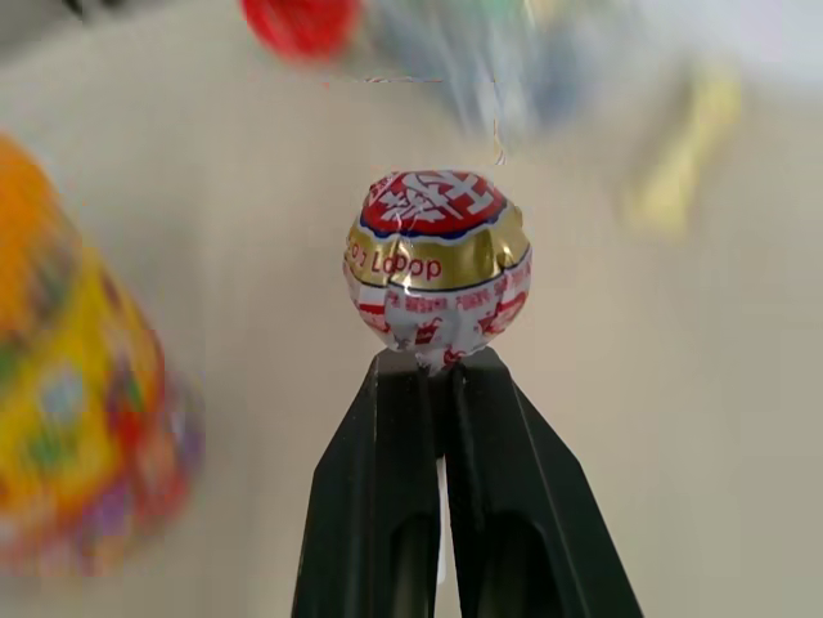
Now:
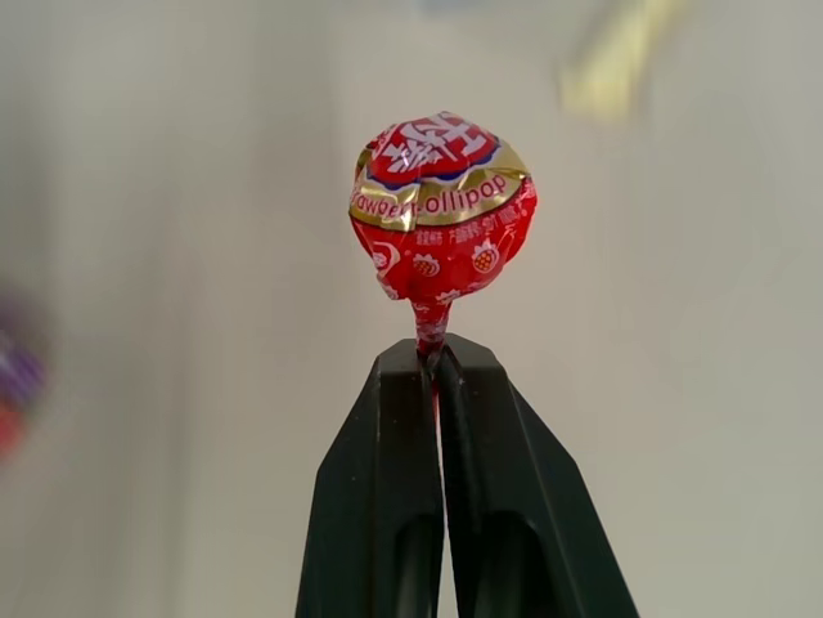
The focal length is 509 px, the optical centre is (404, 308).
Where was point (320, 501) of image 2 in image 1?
on the gripper
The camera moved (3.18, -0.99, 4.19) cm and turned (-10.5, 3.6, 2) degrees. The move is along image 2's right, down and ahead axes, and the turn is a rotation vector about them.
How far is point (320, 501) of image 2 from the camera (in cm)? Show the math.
In image 1: it moves with the camera, so can't triangulate
Estimated depth ≈ 6.2 cm
